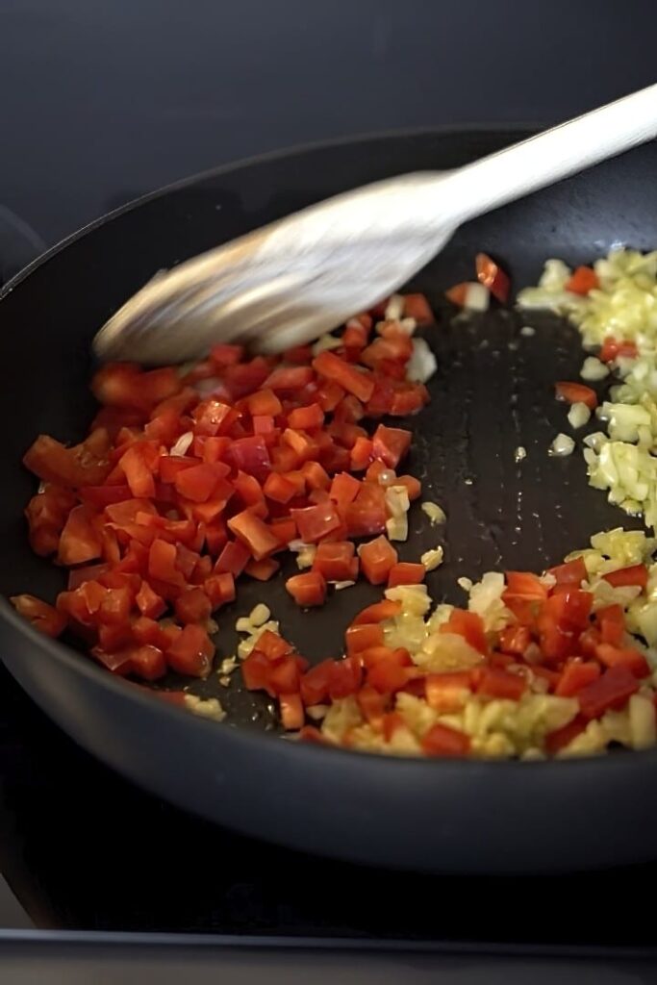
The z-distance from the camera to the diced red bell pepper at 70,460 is 53.9 centimetres.
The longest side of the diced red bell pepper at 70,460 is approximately 2.6 centimetres.
